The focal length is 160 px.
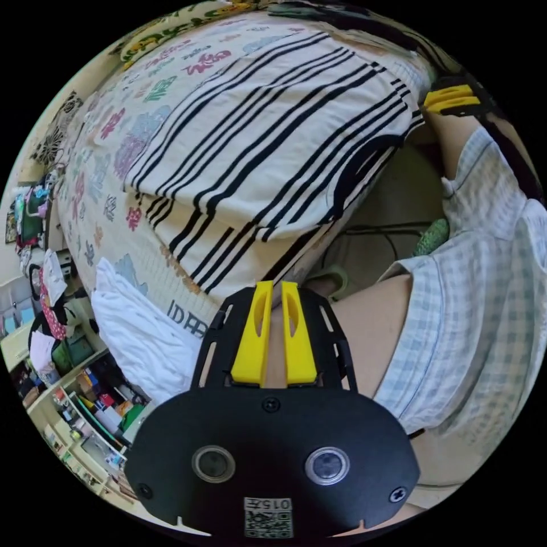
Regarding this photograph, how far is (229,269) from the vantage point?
276mm
